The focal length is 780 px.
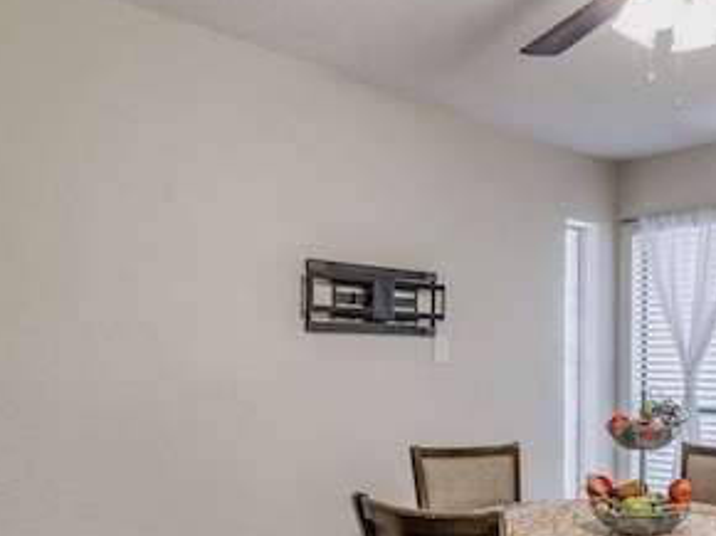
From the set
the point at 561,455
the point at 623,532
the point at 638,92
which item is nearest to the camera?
the point at 623,532

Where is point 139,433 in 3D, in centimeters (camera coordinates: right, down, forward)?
(-70, 55, 266)

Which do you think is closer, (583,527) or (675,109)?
(583,527)

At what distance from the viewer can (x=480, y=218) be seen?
12.2 feet

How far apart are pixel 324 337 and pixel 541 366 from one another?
52.2 inches

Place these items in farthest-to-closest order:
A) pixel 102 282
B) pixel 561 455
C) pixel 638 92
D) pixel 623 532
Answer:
pixel 561 455 > pixel 638 92 > pixel 102 282 > pixel 623 532

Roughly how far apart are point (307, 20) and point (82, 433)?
153 cm

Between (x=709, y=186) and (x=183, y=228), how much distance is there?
2.69m

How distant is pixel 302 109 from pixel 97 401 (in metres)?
1.32

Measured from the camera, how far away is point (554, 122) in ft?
12.2

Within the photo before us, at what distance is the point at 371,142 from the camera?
11.0 feet

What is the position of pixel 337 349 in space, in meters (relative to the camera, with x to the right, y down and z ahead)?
(-0.07, 0.33, 3.16)

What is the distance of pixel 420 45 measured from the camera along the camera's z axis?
2.95 meters

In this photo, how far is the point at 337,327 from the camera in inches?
124

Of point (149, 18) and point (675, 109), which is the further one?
point (675, 109)

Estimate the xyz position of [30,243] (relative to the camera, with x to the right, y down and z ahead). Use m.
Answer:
(-0.95, -0.06, 2.55)

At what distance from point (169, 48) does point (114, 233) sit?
66cm

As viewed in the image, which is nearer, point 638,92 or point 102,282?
point 102,282

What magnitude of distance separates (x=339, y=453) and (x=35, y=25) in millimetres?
1746

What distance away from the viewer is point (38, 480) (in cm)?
247

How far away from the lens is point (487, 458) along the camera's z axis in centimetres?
287

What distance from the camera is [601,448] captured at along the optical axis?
418cm

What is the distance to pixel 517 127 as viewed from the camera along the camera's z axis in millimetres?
3808
